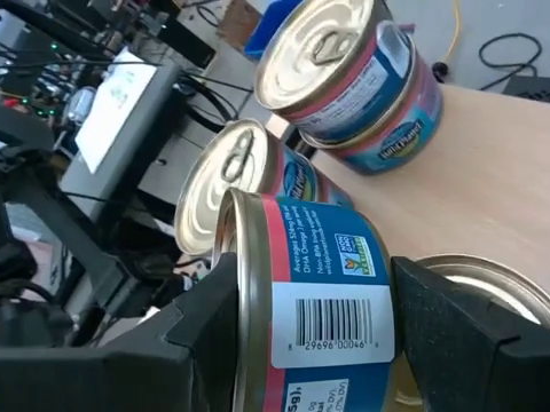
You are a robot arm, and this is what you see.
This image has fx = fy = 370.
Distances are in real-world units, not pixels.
Straight-line distance, the spot at pixel column 309, row 124 to the spot at pixel column 466, row 81: 156.9 cm.
The depth of the spot at pixel column 219, row 74 is 324.8 cm.
In the real scene, the spot at pixel column 269, row 144 and the spot at pixel column 254, row 44 are separated by 273.9 cm, point to point.
Between the spot at pixel column 482, row 205 and the spot at pixel column 254, row 44, the more distant from the lens is the spot at pixel column 254, row 44.
The spot at pixel column 269, row 144 appears at a camera distance of 19.9 cm.
Measured in 3D, the distance from the spot at pixel column 219, row 74 to the spot at pixel column 482, row 205 is 333.2 cm.
The distance from the camera to the spot at pixel column 309, row 124 minus the distance to the spot at pixel column 391, row 343 comes out to 11.5 cm.
The range from the camera to the spot at pixel column 466, row 81 is 149.0 cm.
